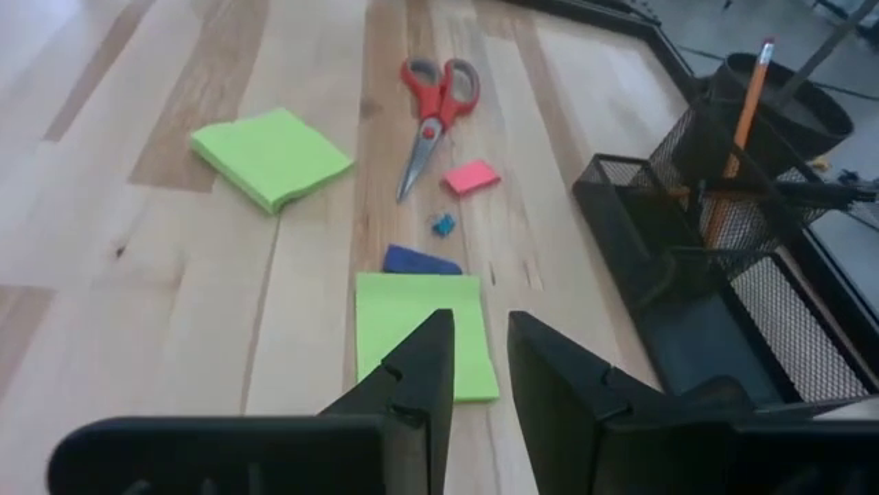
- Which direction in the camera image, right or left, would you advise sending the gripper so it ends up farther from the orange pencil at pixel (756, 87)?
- Left
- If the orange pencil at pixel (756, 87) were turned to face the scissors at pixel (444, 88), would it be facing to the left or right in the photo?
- Left
